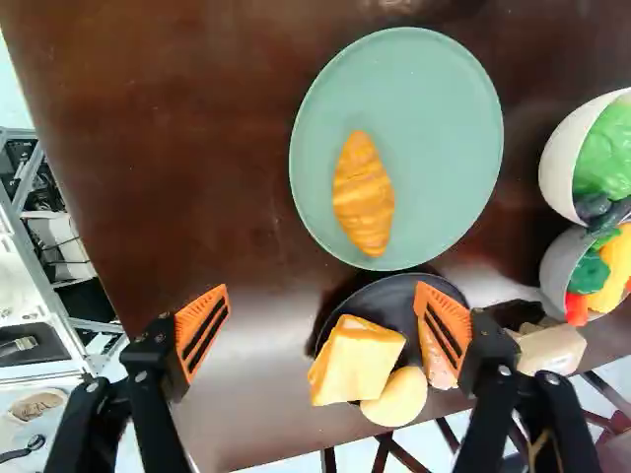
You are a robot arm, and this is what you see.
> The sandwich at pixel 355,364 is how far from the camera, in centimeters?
31.5 centimeters
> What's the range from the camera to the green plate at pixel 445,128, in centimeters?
27.0 centimeters
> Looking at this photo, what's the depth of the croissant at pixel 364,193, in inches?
9.6 inches
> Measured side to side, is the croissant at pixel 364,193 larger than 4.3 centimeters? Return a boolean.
true
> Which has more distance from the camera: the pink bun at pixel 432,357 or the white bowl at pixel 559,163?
the pink bun
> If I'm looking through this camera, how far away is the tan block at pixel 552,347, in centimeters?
36.4 centimeters
